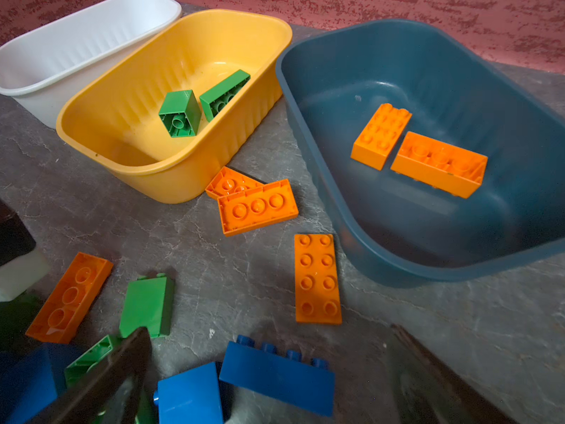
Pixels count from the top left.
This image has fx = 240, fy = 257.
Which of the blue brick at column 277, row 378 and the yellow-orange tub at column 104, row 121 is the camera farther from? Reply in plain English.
Comparing the yellow-orange tub at column 104, row 121 and the blue brick at column 277, row 378, the more distant object is the yellow-orange tub.
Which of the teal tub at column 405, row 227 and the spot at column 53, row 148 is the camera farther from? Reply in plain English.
Comparing the spot at column 53, row 148 and the teal tub at column 405, row 227, the more distant object is the spot at column 53, row 148.
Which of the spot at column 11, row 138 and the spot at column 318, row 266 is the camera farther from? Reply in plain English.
Comparing the spot at column 318, row 266 and the spot at column 11, row 138, the more distant object is the spot at column 11, row 138.
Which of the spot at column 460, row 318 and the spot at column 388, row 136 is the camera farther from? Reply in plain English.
Comparing the spot at column 388, row 136 and the spot at column 460, row 318, the more distant object is the spot at column 388, row 136.
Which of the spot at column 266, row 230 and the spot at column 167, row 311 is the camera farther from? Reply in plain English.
Comparing the spot at column 167, row 311 and the spot at column 266, row 230, the more distant object is the spot at column 266, row 230.
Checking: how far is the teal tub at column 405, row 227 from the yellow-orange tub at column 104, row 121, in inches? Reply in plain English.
The straight-line distance between the teal tub at column 405, row 227 and the yellow-orange tub at column 104, row 121 is 12.8 inches.
